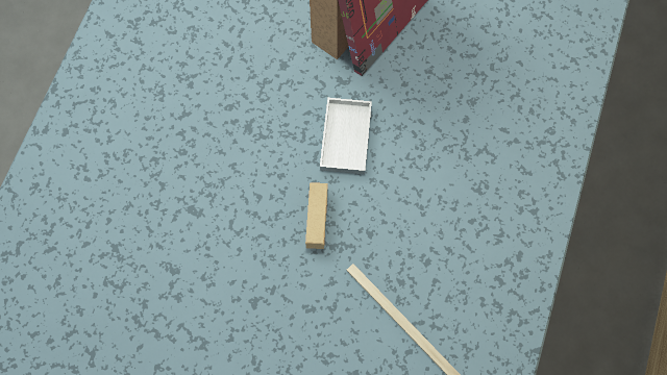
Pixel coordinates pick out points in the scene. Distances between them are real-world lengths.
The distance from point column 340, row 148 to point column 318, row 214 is 7.6 centimetres.
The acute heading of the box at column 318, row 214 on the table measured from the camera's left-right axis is 87 degrees.
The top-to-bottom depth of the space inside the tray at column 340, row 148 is 0.8 centimetres.
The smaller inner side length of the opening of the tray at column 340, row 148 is 3.9 centimetres.
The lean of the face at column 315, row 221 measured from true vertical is 90 degrees.
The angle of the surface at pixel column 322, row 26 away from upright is 0 degrees.
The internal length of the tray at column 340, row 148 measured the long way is 6.9 centimetres.
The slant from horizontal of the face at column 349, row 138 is 0 degrees.
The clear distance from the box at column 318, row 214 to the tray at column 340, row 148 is 1.9 centimetres.
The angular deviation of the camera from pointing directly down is 21 degrees.
